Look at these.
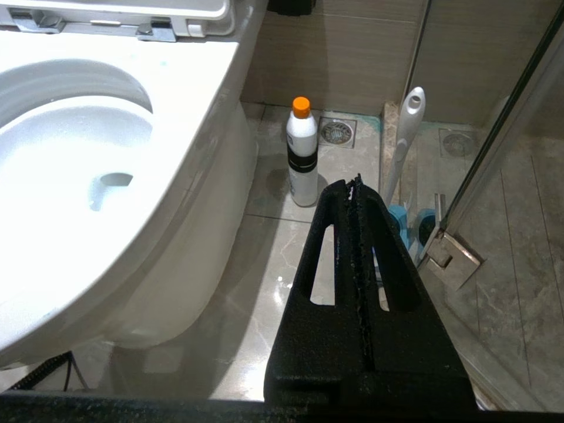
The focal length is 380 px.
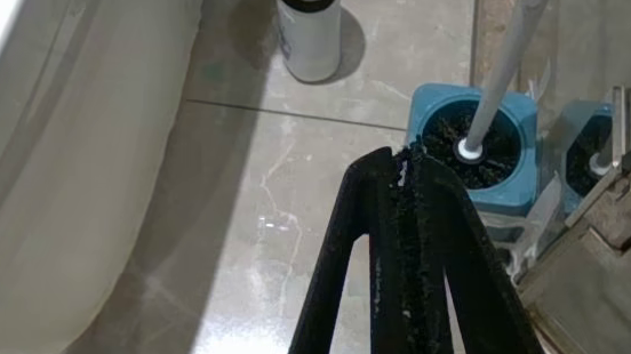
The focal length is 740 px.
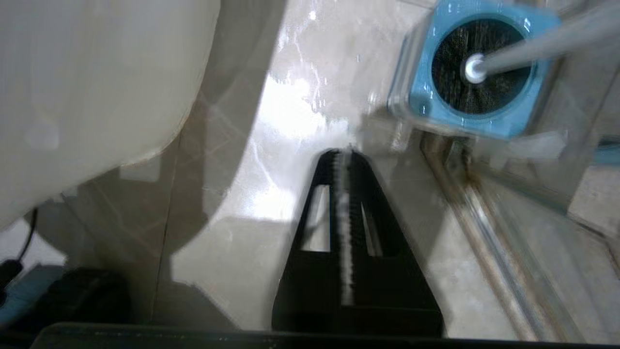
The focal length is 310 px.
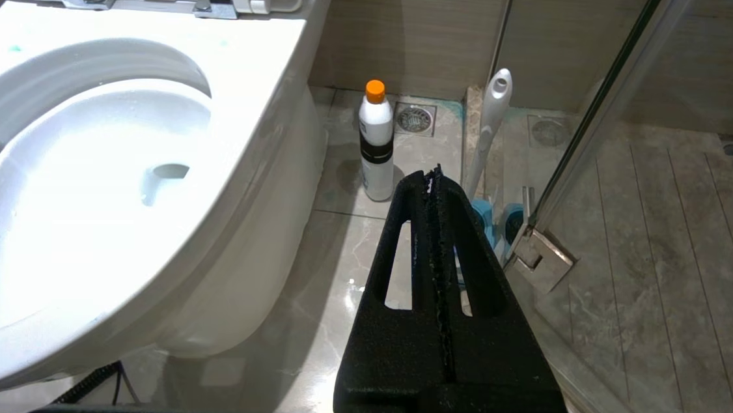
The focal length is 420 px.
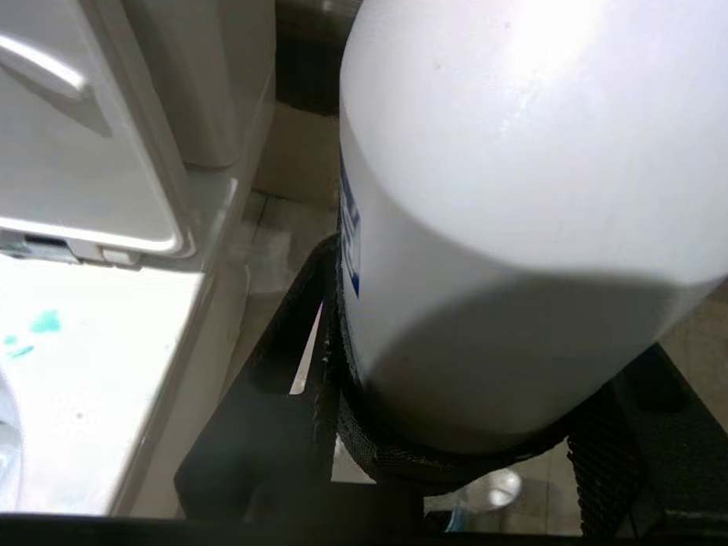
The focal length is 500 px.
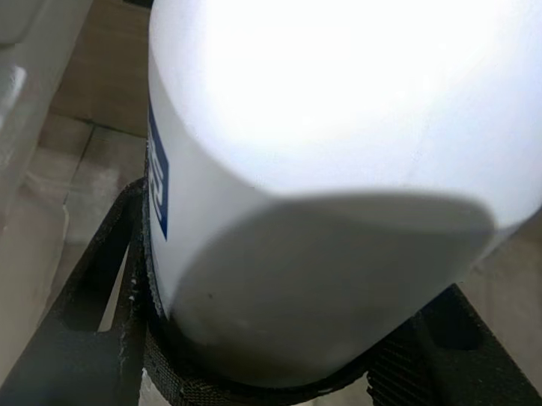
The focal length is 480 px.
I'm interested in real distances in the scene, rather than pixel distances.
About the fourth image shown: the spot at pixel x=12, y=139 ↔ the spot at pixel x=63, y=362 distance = 34.9 cm
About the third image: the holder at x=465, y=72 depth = 25.8 cm
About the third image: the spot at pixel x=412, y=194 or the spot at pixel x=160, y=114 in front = the spot at pixel x=160, y=114
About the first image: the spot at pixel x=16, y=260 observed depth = 55.2 cm
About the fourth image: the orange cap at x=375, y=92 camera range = 69.8 cm
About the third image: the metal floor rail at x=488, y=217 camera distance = 41.3 cm
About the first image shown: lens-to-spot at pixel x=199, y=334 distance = 75.8 cm
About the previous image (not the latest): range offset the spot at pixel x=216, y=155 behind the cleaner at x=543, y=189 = 35.8 cm
